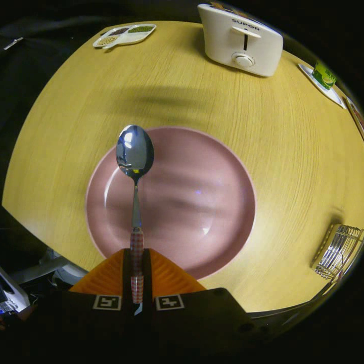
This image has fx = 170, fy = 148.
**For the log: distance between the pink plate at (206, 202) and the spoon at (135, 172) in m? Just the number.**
0.094

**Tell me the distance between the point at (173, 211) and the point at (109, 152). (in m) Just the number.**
0.118

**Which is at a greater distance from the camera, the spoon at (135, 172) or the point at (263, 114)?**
point at (263, 114)

